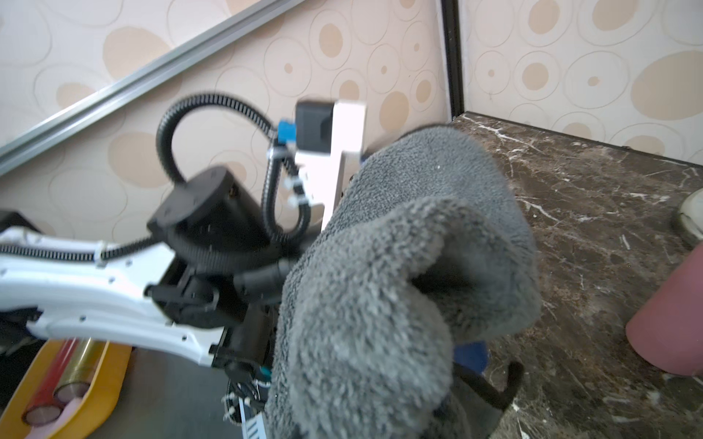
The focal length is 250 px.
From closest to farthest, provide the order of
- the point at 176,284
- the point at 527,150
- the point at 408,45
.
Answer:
1. the point at 176,284
2. the point at 527,150
3. the point at 408,45

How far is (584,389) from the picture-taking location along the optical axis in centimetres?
29.2

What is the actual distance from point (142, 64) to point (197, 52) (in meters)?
0.091

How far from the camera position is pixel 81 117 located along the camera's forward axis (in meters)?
0.394

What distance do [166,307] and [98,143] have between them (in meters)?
0.417

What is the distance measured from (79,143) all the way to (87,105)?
7.6 centimetres

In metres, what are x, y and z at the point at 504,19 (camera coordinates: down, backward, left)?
(-0.419, -0.552, -0.349)

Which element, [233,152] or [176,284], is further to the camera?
[233,152]

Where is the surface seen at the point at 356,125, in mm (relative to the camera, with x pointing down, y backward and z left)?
(-55, -156, -4)

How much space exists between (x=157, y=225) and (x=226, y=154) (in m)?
0.413

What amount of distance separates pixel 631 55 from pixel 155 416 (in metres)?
1.071

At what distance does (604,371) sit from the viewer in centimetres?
29.6

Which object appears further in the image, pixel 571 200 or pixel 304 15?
pixel 304 15

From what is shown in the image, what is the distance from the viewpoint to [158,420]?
18.45 inches

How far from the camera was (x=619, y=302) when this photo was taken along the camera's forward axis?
33.1cm

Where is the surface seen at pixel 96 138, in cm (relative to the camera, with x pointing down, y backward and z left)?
(-13.0, -42.9, 44.5)

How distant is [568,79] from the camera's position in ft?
1.697

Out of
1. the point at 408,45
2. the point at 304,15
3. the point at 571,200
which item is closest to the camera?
the point at 571,200

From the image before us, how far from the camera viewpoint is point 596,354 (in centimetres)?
30.7

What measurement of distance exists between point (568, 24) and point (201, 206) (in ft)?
2.264

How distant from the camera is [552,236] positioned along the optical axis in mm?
419

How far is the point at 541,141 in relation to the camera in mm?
561

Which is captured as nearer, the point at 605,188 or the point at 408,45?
the point at 605,188
